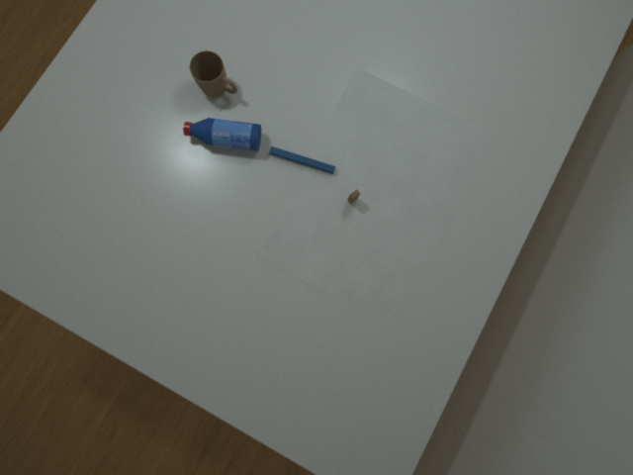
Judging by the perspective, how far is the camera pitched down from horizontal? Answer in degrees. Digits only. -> 81
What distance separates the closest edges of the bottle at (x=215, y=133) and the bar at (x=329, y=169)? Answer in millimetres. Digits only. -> 24
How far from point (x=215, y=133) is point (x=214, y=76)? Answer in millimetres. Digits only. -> 165
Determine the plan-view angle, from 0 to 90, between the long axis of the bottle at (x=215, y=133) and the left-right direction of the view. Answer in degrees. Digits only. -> 7
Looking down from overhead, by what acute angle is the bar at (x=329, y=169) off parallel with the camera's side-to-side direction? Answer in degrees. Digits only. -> 17
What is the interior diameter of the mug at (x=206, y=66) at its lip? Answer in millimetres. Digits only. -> 68
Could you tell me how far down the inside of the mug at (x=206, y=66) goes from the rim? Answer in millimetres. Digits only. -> 77
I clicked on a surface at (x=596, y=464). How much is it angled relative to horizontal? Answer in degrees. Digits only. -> 90
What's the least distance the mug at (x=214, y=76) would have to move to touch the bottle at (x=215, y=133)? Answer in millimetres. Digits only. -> 59
